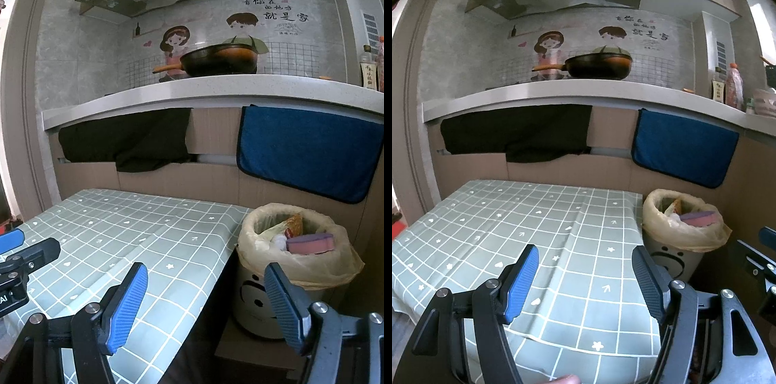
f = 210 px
- nearer to lens (the orange wrapper @ (294, 224) / the purple-and-pink sponge @ (309, 243)): purple-and-pink sponge
- nearer to lens (the spot at (271, 344) / the spot at (152, 208)): spot at (271, 344)
- nearer to lens (the spot at (124, 72) / the white trash bin @ (254, 306)): white trash bin @ (254, 306)
- nearer to lens (the yellowish bag liner @ (336, 272) / the spot at (54, 148)): yellowish bag liner @ (336, 272)
- nearer to lens (the spot at (195, 88) / the spot at (89, 154)): spot at (195, 88)
- the yellowish bag liner @ (336, 272)–the white trash bin @ (254, 306) distance (cm): 19.0
